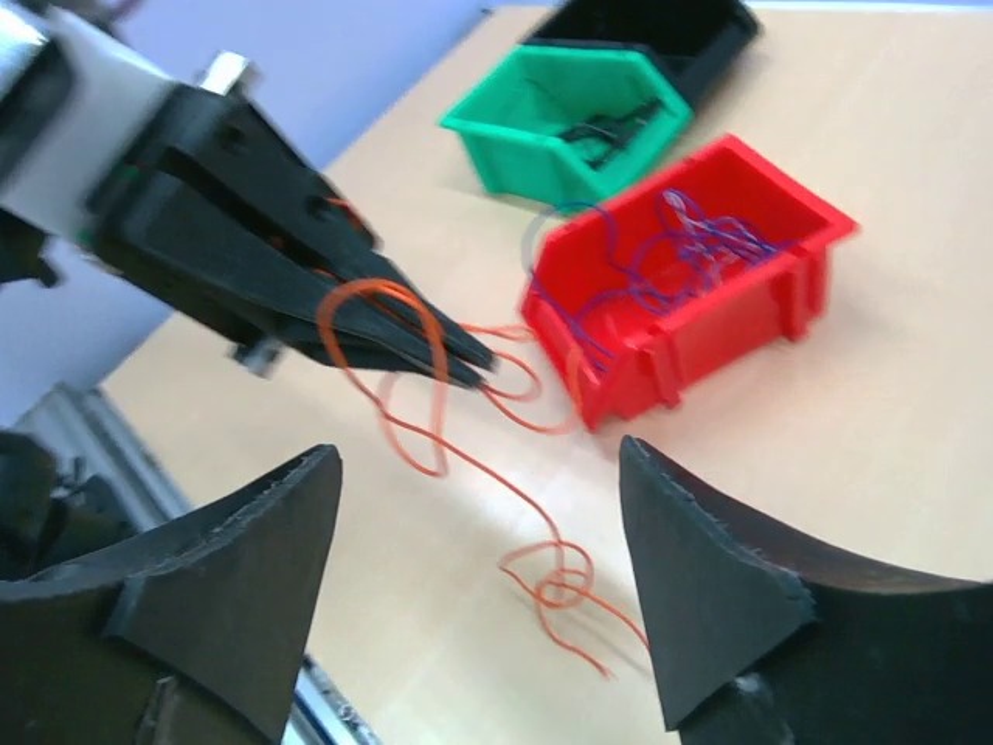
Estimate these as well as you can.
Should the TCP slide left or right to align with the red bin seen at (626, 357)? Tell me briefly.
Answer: My answer: right.
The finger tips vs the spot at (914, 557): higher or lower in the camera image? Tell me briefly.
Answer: In the camera image, the finger tips appear higher than the spot at (914, 557).
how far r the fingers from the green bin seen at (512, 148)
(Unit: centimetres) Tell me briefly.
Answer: The fingertips are 41.5 cm from the green bin seen at (512, 148).
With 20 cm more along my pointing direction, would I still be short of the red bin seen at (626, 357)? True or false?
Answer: false
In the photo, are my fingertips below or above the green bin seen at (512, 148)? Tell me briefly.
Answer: The fingertips appear below the green bin seen at (512, 148) in the photo.
